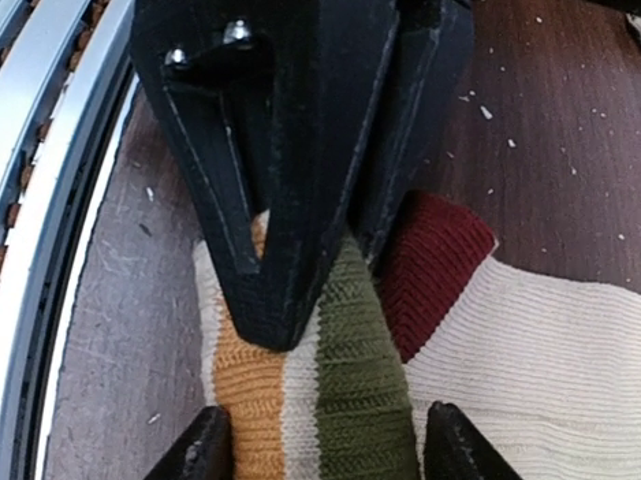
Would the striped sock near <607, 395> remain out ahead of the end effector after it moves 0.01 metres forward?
Yes
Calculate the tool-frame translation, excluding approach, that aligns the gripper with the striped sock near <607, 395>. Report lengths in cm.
9.6 centimetres to the right, then 3.2 centimetres down
